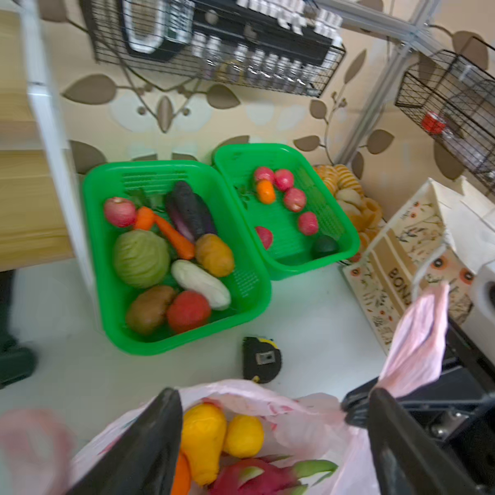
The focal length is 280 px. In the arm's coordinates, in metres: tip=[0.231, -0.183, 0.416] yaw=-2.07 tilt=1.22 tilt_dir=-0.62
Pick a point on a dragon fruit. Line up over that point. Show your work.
Dragon fruit: at (253, 475)
Spot straight below the gripper: (177, 490)
Offset right in the picture ≈ 0.082 m
Offset up in the picture ≈ 0.010 m
Picture right, in the arm's axes = (cos(yaw), sin(yaw)) = (cos(-2.07), sin(-2.07)) = (-0.479, -0.878)
Picture up, in the arm's axes = (-sin(yaw), cos(yaw)) = (0.878, -0.479)
Move = offset right × picture right + offset up × picture up = 0.082 × (-0.479, -0.878) + 0.010 × (0.878, -0.479) = (-0.030, -0.077) m
Target = tip + move = (0.231, -0.183) + (-0.030, -0.077) = (0.201, -0.260) m
Length of the move = √((-0.030)² + (-0.077)²) = 0.083 m
Lined up already (within 0.02 m)? 0.083 ≥ 0.02, so no
